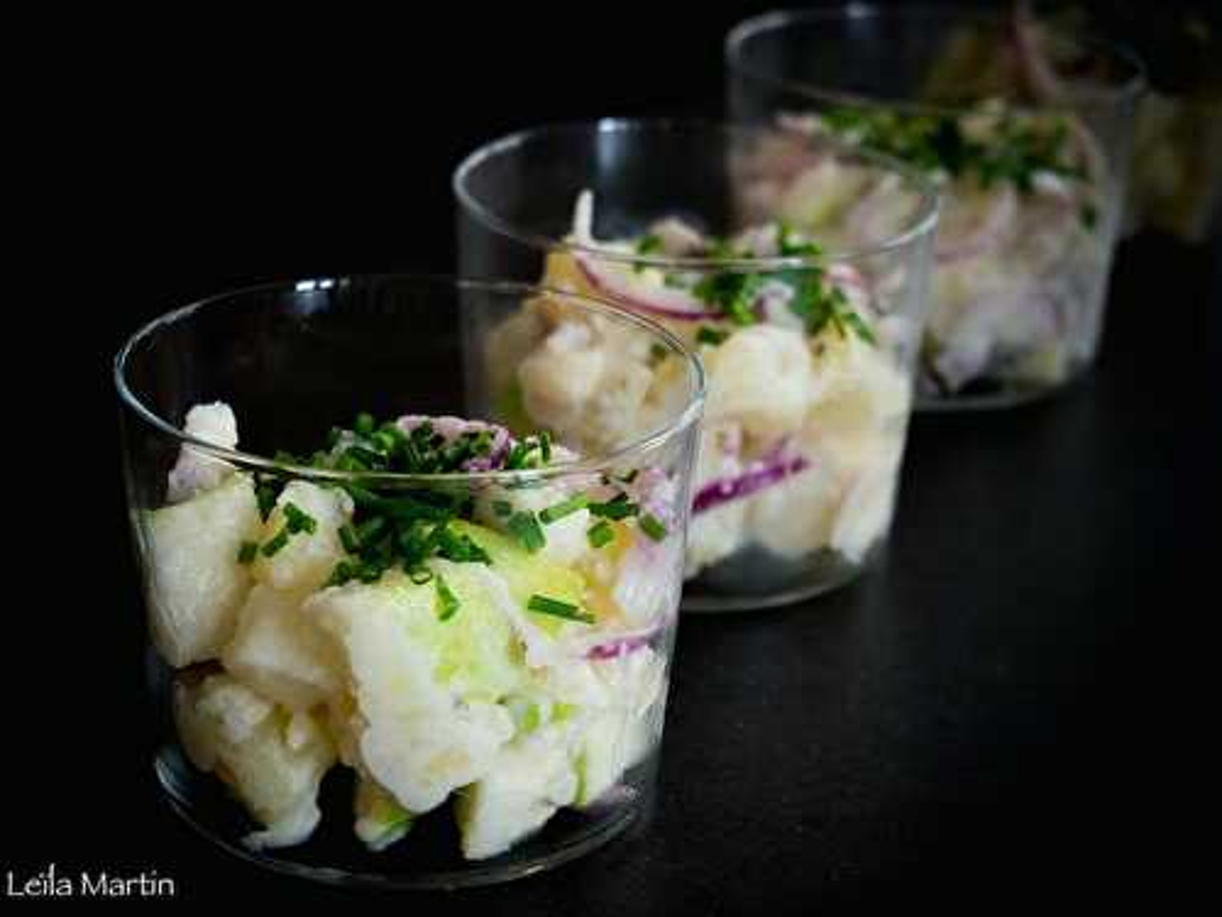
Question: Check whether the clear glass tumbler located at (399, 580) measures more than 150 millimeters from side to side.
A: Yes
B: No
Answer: B: No

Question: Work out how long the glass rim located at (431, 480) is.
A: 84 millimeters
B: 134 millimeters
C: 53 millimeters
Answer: A: 84 millimeters

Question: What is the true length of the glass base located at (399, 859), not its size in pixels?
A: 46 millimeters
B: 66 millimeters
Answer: B: 66 millimeters

